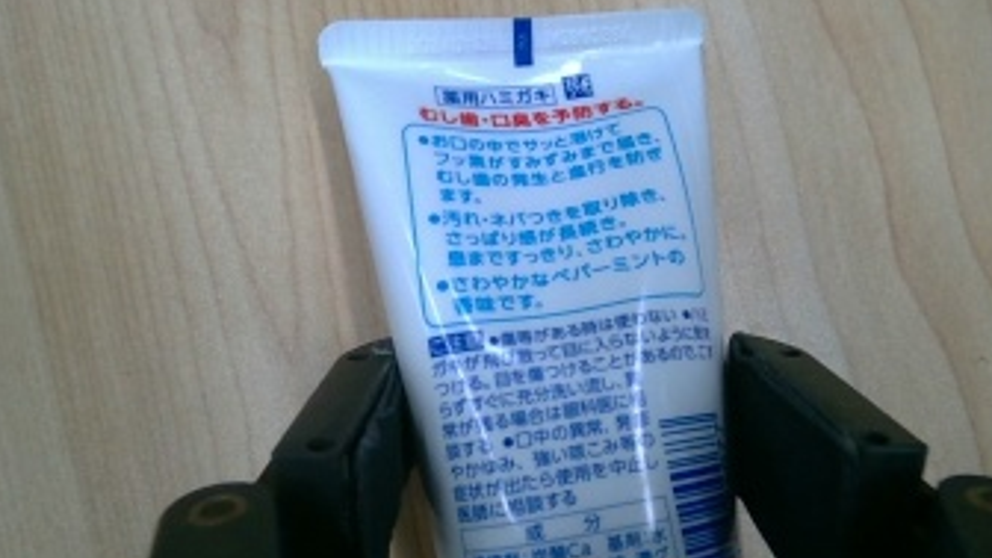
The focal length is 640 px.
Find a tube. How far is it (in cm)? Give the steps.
Location: (562, 367)
Endpoints: (401, 369), (722, 340)
Span in pixels = sqrt((722 - 401)**2 + (369 - 340)**2) = 322 px
Physical span ~ 4.2 cm
Depth = focal length * physical span / span in pixels = 640 * 4.2 / 322 = 8.3 cm
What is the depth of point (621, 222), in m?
0.082
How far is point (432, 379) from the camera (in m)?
0.081
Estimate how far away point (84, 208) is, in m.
0.106
